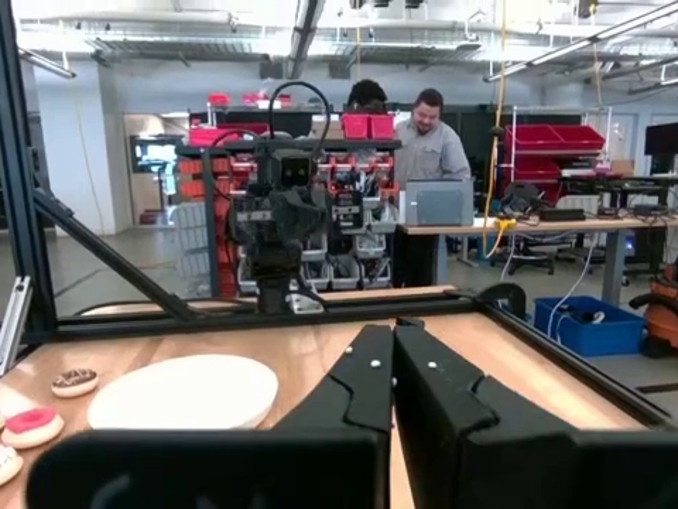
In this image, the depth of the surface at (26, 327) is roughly 2.3 ft.
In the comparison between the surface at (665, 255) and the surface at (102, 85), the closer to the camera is the surface at (665, 255).
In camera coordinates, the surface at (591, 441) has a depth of 0.1 ft.
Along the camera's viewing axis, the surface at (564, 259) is 13.6 ft out.
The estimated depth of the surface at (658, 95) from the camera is 16.4 ft.
